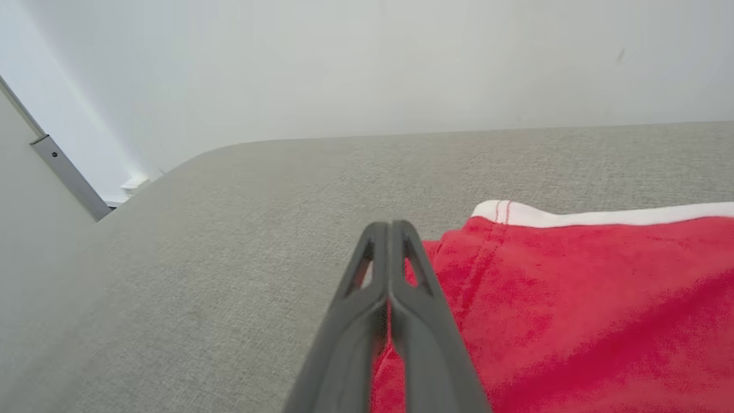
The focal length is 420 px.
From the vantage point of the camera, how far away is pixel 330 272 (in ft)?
0.853

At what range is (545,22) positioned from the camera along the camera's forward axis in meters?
0.453

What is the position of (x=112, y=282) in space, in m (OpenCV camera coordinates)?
(-0.223, 0.067, 0.384)

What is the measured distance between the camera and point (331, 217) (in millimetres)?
315

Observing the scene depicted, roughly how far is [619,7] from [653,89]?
9.7 cm

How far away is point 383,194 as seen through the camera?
1.038 ft

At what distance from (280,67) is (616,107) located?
19.40 inches

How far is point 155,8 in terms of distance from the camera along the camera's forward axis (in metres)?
0.755

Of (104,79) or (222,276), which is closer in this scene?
(222,276)

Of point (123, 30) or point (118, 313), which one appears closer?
point (118, 313)

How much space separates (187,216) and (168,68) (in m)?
0.516

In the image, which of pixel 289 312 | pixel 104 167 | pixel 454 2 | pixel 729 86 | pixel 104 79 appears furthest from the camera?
pixel 104 167

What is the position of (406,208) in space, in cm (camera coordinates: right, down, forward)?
(2.7, 0.1, 28.7)

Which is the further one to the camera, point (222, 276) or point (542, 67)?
point (542, 67)

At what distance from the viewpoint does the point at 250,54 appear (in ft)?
2.311

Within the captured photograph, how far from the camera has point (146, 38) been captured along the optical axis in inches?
32.05

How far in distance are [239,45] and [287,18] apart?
0.121 meters

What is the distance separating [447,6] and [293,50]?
0.259 m

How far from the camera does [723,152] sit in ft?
0.727

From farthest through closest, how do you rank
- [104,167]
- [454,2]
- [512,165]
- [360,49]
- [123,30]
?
[104,167], [123,30], [360,49], [454,2], [512,165]

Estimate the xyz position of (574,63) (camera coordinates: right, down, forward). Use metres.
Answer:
(0.235, -0.163, 0.461)

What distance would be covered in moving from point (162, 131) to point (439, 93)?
685 millimetres

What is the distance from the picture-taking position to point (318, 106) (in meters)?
0.698
